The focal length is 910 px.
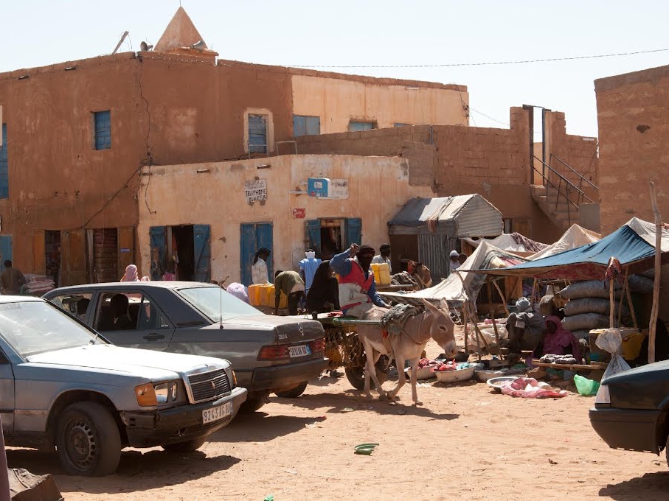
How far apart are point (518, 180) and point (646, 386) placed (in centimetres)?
2104

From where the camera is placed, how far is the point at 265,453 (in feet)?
27.7

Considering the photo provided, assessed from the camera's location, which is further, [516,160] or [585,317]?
[516,160]

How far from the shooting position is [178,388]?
295 inches

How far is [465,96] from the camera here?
34235 millimetres

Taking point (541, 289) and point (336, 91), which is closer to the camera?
point (541, 289)

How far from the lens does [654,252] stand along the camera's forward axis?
11343 millimetres

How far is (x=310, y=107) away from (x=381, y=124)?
332 centimetres

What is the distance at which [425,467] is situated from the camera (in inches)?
304

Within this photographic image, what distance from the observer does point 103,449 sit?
723 cm

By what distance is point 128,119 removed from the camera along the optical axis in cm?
2521

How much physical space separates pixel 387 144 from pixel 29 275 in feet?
37.1

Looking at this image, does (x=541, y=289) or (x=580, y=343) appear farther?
(x=541, y=289)

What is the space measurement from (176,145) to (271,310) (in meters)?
11.4

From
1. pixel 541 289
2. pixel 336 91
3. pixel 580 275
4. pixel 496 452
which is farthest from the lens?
pixel 336 91

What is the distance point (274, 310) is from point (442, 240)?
26.7 feet

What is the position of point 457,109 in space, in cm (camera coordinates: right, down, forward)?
(459, -526, 3382)

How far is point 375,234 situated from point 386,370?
36.4 feet

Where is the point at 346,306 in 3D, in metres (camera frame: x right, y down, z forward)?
(0.15, 0.71, 11.61)

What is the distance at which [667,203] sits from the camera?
14.4 metres

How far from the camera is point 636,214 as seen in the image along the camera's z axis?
48.4 ft

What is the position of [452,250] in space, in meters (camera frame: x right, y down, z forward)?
(2.91, -0.01, 22.39)

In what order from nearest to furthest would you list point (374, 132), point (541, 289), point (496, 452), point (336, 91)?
point (496, 452), point (541, 289), point (374, 132), point (336, 91)
